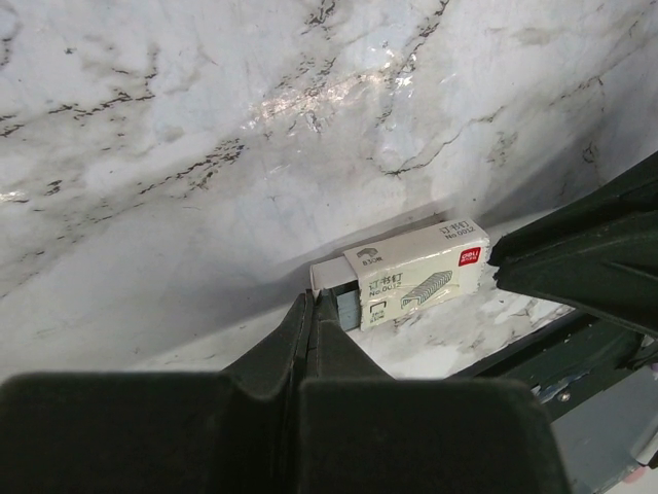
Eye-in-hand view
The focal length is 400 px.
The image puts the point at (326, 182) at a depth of 0.135 m.
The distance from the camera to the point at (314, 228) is 0.143 m.
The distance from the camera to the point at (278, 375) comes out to 0.076 m.
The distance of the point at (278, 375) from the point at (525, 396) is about 0.051 m.
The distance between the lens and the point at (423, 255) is 0.147 m.
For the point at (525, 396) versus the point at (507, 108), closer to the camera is the point at (525, 396).
